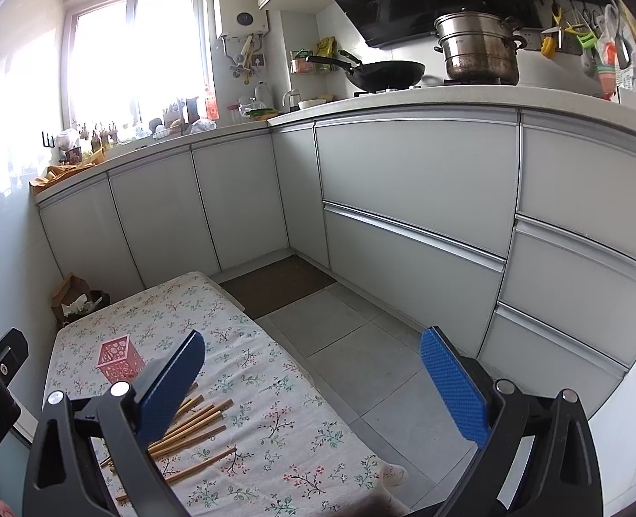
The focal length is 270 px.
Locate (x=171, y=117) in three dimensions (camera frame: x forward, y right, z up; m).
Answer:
(1.292, -0.886, 0.856)

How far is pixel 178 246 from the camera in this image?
112.5 cm

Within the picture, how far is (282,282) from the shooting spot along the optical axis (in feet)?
4.29

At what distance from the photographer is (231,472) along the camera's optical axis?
26.9 cm

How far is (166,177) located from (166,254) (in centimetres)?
35.3

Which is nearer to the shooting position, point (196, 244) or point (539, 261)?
point (539, 261)

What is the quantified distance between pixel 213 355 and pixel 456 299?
615 millimetres

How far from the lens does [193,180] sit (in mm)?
1070

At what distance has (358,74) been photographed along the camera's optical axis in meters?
0.81

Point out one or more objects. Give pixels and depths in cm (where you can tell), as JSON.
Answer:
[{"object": "holder", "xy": [118, 359]}, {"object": "wok", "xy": [379, 76], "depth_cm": 79.3}, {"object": "chopsticks", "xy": [187, 431], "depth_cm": 32.5}, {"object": "steel pot", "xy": [479, 52]}]

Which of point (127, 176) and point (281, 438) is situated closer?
point (281, 438)

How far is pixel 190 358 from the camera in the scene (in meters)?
0.09

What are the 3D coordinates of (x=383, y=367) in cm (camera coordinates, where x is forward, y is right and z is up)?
(78.3, 20.9, -34.4)

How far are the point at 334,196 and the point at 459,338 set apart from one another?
0.65 meters

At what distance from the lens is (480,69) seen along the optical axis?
503mm

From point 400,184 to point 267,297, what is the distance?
79.4 cm

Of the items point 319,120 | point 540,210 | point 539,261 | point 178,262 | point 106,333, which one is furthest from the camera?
point 178,262

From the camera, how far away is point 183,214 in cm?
109.5
